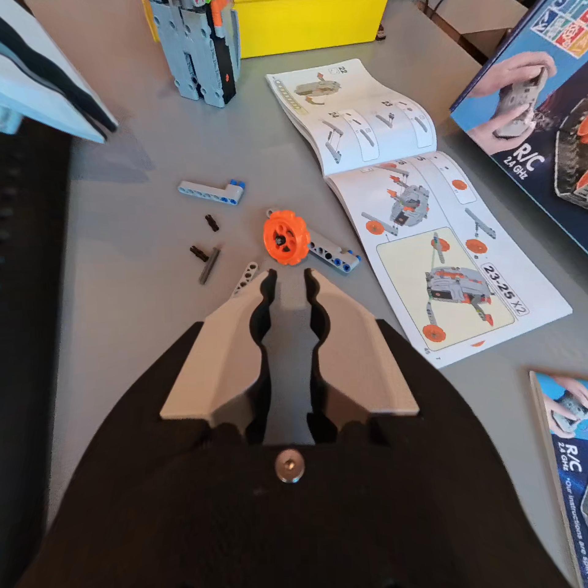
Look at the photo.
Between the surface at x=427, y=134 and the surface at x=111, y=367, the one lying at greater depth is the surface at x=427, y=134.
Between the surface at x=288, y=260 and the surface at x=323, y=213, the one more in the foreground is the surface at x=288, y=260.
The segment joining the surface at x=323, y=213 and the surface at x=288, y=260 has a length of 6.3 centimetres.
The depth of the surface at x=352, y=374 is 7.4 centimetres.
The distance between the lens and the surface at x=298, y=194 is 22.6 centimetres.
